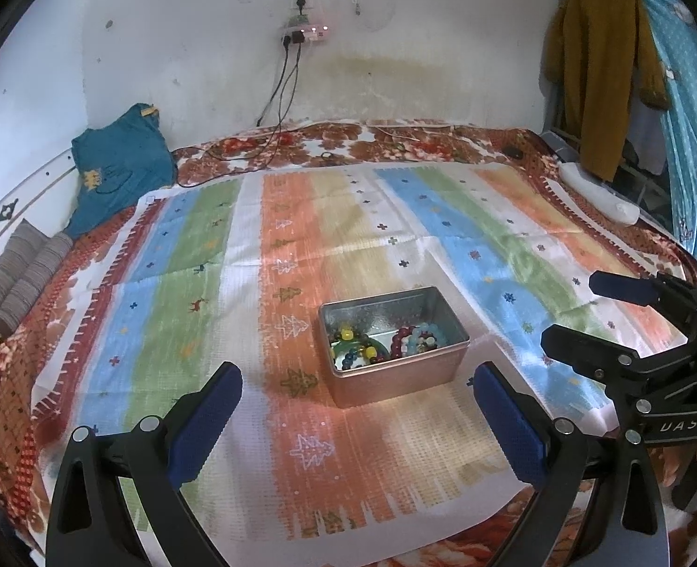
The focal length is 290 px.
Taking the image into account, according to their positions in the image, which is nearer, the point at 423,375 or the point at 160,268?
the point at 423,375

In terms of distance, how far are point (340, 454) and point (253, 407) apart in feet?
0.333

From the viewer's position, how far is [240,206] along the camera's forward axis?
60.4 cm

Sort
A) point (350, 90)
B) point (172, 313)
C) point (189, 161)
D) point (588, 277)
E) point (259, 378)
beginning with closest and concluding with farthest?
point (259, 378), point (172, 313), point (588, 277), point (189, 161), point (350, 90)

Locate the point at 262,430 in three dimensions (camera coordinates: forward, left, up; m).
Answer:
(0.248, 0.085, -0.144)

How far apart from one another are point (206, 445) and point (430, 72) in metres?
1.261

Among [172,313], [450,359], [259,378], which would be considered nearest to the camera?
[450,359]

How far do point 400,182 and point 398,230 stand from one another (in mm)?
260

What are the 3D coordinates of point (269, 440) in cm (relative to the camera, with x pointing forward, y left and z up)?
(24.0, 7.7, -15.1)

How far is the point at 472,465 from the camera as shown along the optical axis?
0.210 m

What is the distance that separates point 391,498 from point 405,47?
1.259m

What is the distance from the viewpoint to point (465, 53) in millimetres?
823

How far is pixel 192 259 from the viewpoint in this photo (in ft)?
1.508

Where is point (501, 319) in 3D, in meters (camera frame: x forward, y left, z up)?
(0.360, -0.215, -0.051)

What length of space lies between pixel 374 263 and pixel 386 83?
0.870 meters

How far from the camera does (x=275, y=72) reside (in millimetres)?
818

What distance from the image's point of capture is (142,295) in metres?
0.392

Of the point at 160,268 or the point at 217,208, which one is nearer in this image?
the point at 160,268

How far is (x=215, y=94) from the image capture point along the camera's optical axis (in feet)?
2.699

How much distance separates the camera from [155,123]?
0.811 meters

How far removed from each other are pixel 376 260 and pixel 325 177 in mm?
376

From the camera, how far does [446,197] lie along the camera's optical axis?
0.658 m

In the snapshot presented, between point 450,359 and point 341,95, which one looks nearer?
point 450,359
